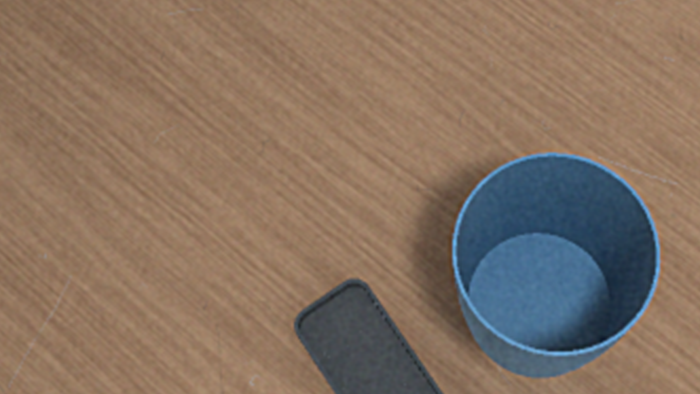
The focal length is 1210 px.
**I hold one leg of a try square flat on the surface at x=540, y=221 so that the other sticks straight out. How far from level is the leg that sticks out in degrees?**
about 6 deg

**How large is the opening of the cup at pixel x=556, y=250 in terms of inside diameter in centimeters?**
about 7.9 cm

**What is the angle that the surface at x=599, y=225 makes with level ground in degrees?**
about 85 deg

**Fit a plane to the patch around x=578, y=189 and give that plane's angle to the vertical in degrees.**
about 3 deg

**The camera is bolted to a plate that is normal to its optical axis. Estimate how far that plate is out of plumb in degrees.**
about 72 deg

